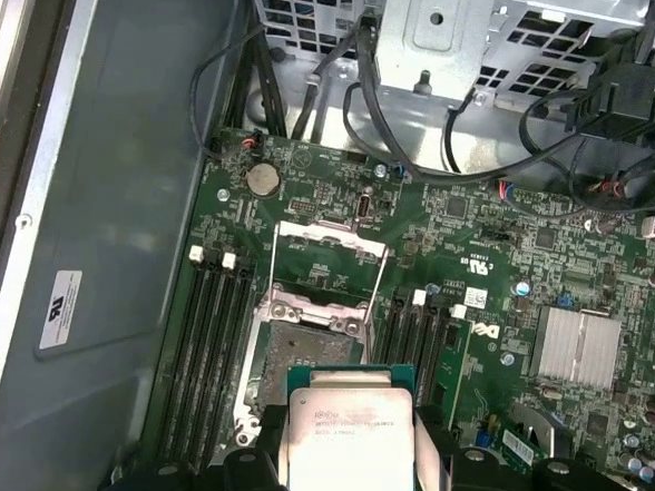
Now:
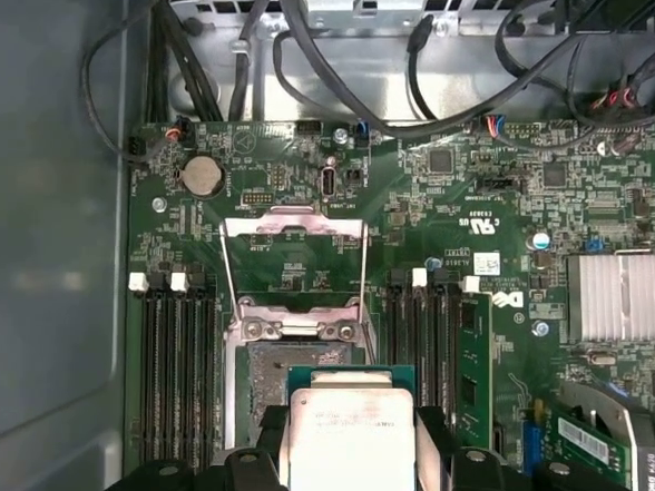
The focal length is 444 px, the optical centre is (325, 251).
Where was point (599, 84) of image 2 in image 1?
[598, 171]
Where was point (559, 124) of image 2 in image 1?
[558, 198]
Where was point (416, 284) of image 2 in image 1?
[415, 302]
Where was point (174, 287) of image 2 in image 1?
[224, 264]
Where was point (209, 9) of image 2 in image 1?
[295, 45]
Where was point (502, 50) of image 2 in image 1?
[524, 131]
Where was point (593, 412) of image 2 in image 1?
[530, 428]
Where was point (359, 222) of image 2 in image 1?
[382, 245]
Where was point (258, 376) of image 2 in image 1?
[274, 349]
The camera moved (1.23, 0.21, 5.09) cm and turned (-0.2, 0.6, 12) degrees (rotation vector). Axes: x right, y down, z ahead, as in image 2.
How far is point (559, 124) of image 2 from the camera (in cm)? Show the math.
Match in image 1: (558, 198)
Lens distortion: small
With the camera's turn undone = (558, 198) rotated by (0.2, -0.6, -12) degrees = (536, 150)
Parallax in y = 150 - 124 = 26 px
Pixels from centre = 150 - 251 = -101 px
Depth = (focal length × move down - pixels from centre × move ahead) / parallax = (444 × 0.21 - (-101) × 5.09) / 26 = (93.24 - (-514.09)) / 26 = 607.33 / 26 = 23.4 cm
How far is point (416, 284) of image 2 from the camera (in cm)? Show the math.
Match in image 1: (415, 302)
Lens distortion: small
With the camera's turn undone = (415, 302) rotated by (0.2, -0.6, -12) degrees = (419, 281)
Parallax in x = 419 - 416 = 3 px, too small to triangulate
Estimated depth ≈ 20.7 cm
